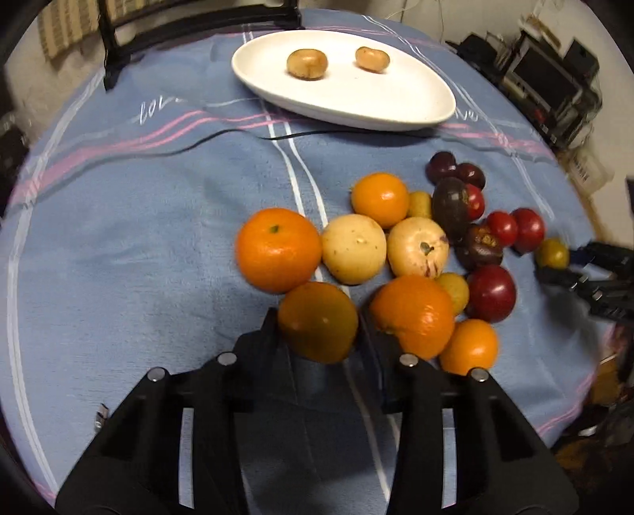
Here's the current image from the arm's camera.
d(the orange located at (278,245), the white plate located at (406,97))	249 millimetres.
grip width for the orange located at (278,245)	41 millimetres.
